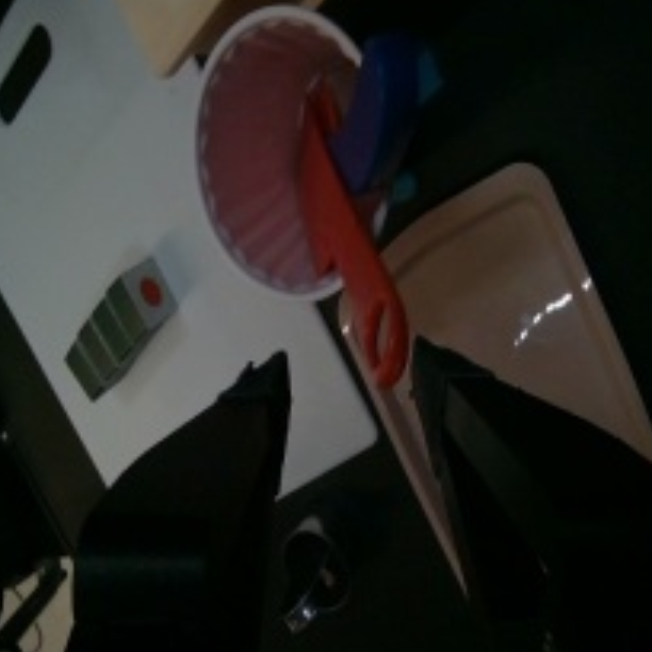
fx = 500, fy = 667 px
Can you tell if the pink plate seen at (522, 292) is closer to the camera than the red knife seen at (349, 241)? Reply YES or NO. NO
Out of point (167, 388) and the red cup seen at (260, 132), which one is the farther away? point (167, 388)
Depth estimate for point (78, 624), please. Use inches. ~2.8in
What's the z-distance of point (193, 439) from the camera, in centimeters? ~9.6cm
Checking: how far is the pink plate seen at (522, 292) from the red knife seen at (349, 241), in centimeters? ~14.9cm
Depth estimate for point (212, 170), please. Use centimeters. ~24.7cm
